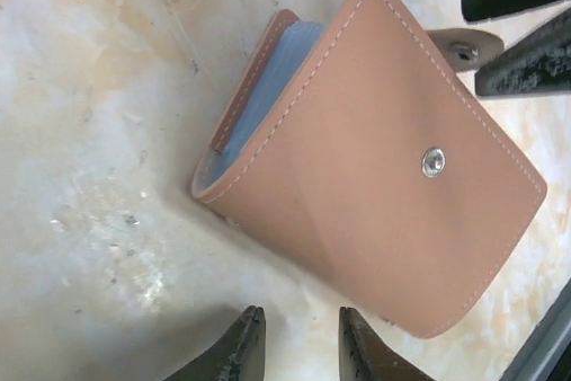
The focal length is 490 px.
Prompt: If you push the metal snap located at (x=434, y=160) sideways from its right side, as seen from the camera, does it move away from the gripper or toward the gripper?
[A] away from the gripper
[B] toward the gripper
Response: [B] toward the gripper

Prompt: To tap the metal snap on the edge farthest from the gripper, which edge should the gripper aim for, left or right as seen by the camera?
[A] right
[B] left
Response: [A] right

